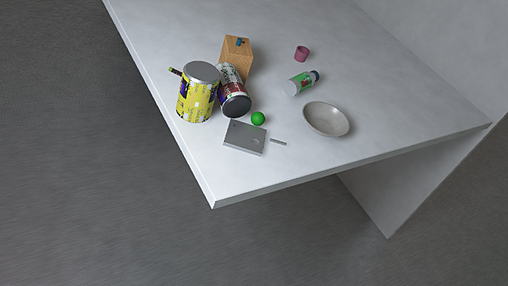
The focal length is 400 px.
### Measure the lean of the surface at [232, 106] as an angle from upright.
1°

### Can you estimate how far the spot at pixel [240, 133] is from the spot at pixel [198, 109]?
10.2 centimetres

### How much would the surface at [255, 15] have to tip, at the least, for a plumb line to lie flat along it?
90°

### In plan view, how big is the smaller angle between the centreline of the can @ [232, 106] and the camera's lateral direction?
71°

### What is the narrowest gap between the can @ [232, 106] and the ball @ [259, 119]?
1.0 centimetres

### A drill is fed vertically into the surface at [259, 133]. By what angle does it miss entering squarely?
0°

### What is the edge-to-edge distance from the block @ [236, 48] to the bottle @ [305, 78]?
9.3 centimetres

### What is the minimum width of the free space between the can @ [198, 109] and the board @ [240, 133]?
4.3 centimetres

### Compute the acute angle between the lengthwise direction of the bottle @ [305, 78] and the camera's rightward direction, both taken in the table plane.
47°

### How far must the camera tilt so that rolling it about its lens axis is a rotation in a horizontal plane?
48°

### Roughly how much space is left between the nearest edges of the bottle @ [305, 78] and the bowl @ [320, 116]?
4.3 centimetres

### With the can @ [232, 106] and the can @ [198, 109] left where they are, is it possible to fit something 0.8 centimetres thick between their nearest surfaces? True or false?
true

